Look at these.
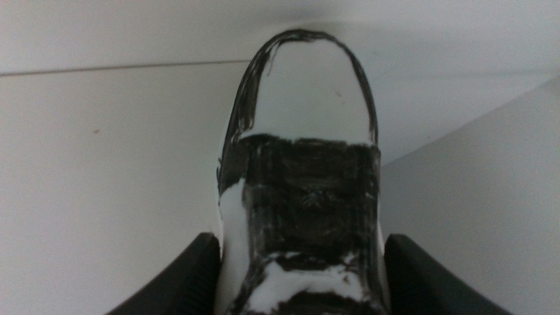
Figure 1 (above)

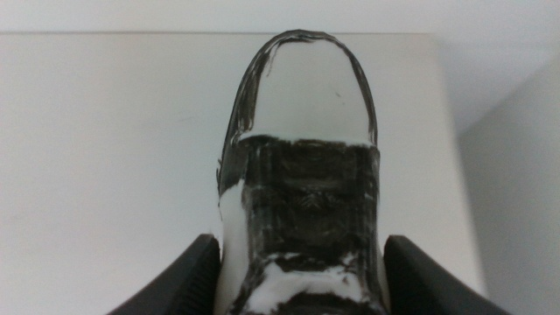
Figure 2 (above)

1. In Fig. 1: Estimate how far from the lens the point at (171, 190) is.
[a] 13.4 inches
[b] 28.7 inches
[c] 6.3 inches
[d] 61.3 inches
[c] 6.3 inches
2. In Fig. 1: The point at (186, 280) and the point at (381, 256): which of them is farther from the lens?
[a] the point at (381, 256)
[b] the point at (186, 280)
[a] the point at (381, 256)
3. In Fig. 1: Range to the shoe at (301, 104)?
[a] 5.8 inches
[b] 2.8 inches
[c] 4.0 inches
[c] 4.0 inches
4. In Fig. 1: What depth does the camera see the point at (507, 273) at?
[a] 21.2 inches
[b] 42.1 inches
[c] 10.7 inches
[c] 10.7 inches
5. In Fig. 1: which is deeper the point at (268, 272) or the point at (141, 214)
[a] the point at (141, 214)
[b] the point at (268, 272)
[a] the point at (141, 214)
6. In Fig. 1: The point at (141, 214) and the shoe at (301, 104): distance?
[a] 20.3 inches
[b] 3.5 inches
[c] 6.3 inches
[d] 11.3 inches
[b] 3.5 inches
